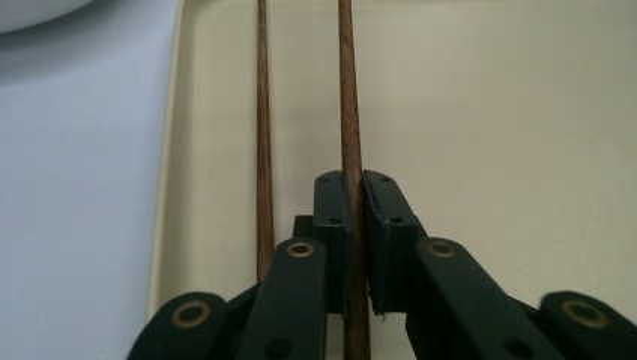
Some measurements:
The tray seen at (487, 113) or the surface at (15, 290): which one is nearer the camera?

The surface at (15, 290) is nearer the lens.

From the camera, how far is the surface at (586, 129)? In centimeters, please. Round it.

It's about 16 cm away.

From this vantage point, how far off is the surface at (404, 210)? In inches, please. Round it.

The surface at (404, 210) sits about 3 in away.

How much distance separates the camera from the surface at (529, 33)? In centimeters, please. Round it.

Depth: 20 cm.

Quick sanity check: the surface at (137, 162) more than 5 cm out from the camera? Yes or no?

Yes

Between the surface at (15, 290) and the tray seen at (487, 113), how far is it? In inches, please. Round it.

They're about 8 in apart.

